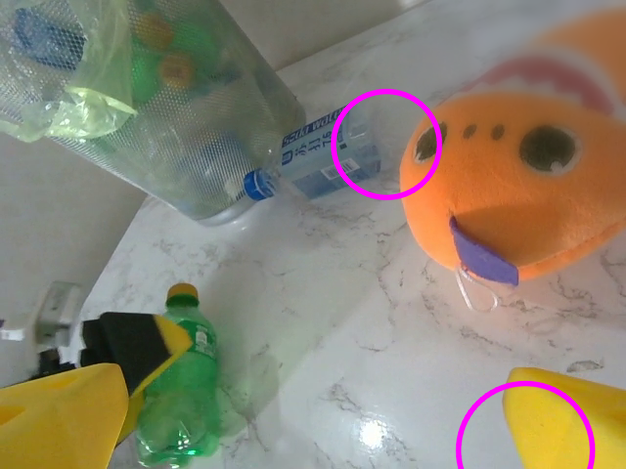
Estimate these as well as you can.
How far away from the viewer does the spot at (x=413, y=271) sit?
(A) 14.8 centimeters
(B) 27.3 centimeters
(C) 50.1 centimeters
(B)
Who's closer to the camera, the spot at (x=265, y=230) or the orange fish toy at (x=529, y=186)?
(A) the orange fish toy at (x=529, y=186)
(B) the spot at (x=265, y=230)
(A)
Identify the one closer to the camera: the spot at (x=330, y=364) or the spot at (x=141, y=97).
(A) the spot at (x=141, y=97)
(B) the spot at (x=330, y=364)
(B)
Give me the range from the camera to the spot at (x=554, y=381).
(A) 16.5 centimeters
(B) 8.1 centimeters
(B)
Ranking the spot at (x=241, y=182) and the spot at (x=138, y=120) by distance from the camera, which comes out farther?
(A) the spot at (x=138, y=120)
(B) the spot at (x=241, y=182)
(B)
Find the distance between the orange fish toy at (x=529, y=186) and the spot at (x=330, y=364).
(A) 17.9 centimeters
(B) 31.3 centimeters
(A)
